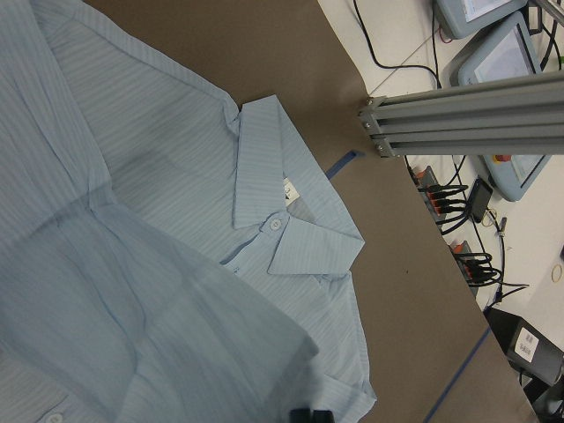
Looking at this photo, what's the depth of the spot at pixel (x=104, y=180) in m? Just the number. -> 0.308
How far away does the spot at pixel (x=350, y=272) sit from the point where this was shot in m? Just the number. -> 0.443
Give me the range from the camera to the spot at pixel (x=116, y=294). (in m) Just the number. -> 0.315
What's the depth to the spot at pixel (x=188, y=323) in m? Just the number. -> 0.268
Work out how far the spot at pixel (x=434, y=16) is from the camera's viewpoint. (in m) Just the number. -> 0.627
